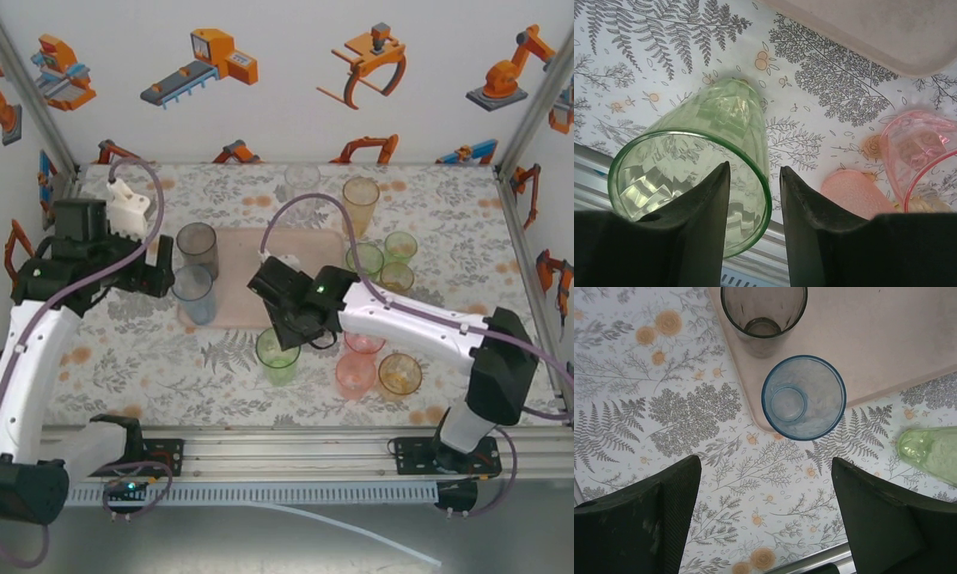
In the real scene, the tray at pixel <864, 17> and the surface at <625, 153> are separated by 200 mm, point to point.
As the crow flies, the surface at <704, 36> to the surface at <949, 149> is 203 mm.
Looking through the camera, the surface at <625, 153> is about 121 mm away.
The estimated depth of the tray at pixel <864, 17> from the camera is 210 mm.
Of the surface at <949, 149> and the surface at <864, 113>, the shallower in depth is the surface at <949, 149>.
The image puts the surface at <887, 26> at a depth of 213 mm.
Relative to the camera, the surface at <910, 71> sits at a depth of 228 mm.
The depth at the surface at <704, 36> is 225 mm.
